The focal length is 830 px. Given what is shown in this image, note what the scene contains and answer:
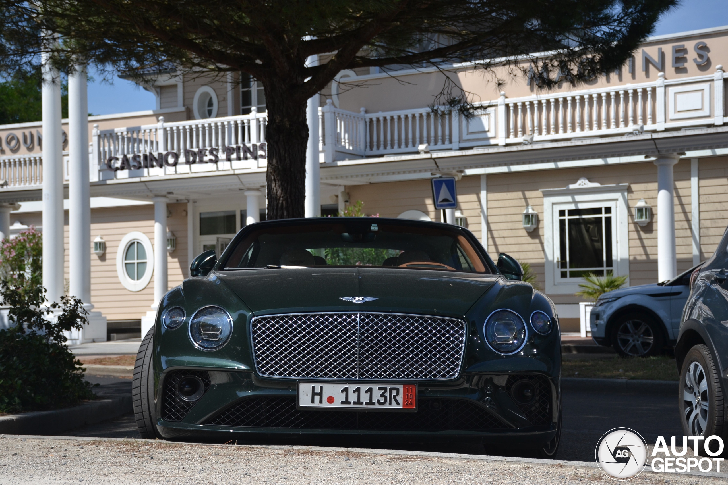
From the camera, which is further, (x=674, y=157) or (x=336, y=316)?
(x=674, y=157)

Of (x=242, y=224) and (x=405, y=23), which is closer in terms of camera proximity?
(x=405, y=23)

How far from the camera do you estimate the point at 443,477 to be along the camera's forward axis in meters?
3.47

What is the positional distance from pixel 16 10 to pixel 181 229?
15.6 metres

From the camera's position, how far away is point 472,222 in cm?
1970

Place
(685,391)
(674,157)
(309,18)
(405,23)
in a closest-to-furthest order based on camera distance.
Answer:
(685,391) < (309,18) < (405,23) < (674,157)

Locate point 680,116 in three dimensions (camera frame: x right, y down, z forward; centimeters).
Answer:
(651, -258, 1697)

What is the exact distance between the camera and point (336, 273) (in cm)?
450

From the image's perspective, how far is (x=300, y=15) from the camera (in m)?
7.12

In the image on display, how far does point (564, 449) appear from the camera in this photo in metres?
5.60

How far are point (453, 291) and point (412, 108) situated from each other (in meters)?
16.6

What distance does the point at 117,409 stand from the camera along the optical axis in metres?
7.40

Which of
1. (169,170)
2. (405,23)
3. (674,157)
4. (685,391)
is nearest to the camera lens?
(685,391)

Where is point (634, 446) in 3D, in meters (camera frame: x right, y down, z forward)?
(1.38, 1.05, 4.23)

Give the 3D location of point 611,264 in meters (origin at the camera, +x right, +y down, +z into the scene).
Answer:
(5.48, 0.48, 18.28)

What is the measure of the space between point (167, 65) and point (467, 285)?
7816 millimetres

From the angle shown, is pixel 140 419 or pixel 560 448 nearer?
pixel 140 419

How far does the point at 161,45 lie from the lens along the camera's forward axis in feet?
31.7

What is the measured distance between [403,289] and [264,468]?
3.68ft

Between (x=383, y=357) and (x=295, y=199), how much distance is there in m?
5.64

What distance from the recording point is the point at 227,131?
20.0 meters

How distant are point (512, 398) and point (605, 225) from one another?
15202mm

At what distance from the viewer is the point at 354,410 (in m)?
3.87
